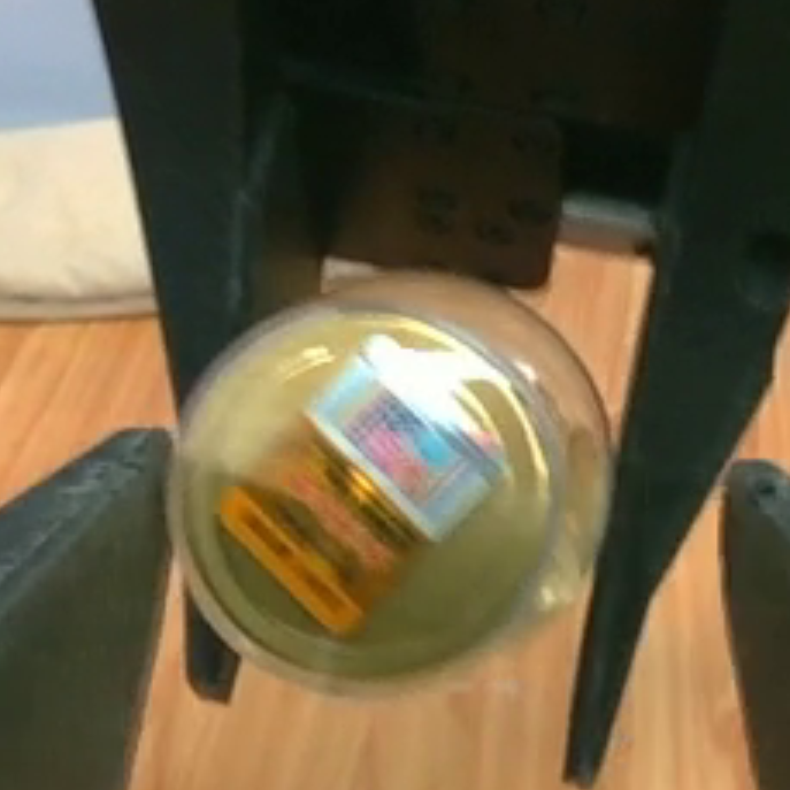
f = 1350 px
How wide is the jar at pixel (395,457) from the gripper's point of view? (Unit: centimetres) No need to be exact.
5 cm
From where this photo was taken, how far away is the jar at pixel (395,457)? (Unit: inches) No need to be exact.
Its depth is about 5 in.
